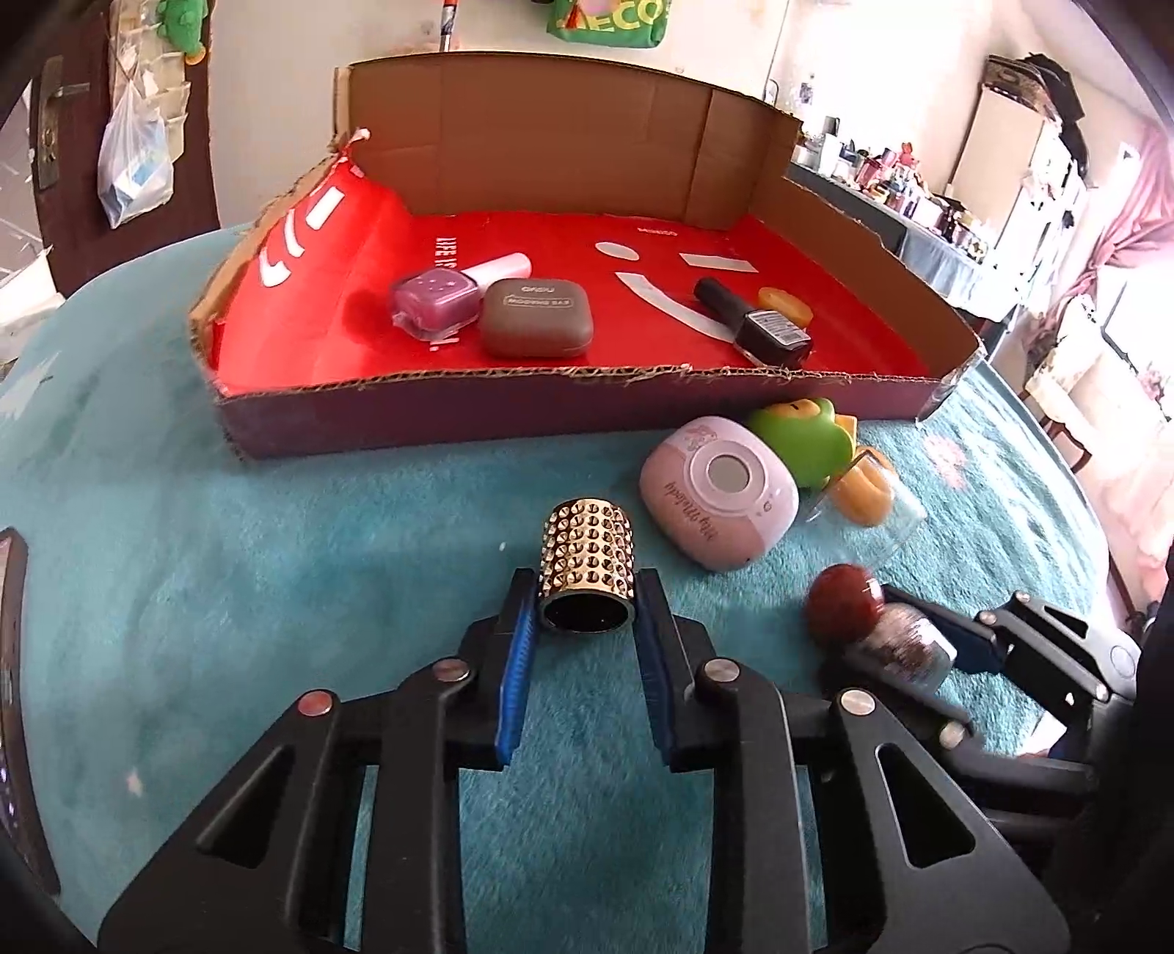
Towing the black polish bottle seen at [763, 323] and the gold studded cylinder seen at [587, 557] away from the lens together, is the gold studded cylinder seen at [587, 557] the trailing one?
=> yes
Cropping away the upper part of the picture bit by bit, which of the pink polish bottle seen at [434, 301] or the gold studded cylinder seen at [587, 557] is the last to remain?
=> the gold studded cylinder
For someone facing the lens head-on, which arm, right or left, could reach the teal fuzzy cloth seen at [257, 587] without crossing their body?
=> right
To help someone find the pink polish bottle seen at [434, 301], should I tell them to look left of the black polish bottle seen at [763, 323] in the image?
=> yes
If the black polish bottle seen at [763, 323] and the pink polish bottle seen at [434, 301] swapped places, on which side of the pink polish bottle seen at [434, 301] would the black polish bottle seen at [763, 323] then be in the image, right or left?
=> left
